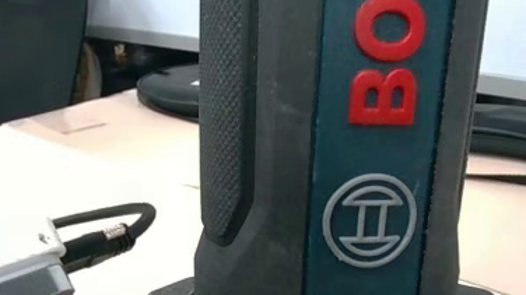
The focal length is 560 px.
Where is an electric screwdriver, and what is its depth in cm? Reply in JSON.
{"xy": [343, 14], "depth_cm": 5.9}
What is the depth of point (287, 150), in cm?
6.2
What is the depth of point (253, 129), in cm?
6.3
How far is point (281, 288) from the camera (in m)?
0.066
